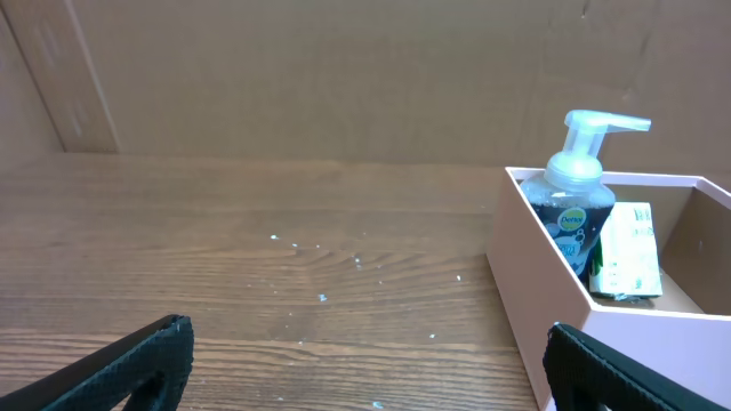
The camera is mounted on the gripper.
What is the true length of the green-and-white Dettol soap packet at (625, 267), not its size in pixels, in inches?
close to 3.4 inches
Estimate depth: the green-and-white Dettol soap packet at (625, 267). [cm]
It's about 33.4 centimetres away.
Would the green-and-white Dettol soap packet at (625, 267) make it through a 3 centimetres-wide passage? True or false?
false
